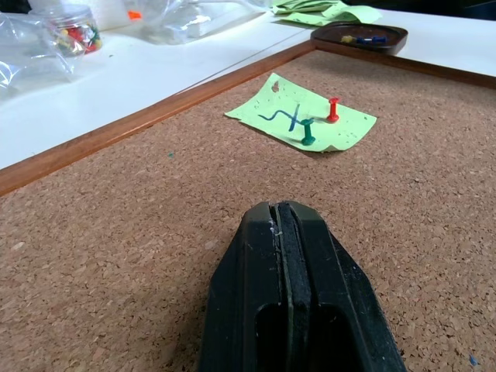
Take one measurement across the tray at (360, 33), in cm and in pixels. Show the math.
Actual size ≈ 9.6 cm
Endpoints: (323, 26), (405, 43)
Size in the image = √((405 - 323)² + (43 - 26)²) = 84 px
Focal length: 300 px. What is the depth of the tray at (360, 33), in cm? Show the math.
Distance = focal length · actual size / size in the image = 300 · 9.6 / 84 = 34.3 cm
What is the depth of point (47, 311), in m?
0.094
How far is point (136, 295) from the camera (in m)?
0.098
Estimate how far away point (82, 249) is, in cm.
11.3
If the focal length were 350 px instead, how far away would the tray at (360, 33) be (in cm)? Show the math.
Distance = focal length · actual size / size in the image = 350 · 9.6 / 84 = 40.0 cm
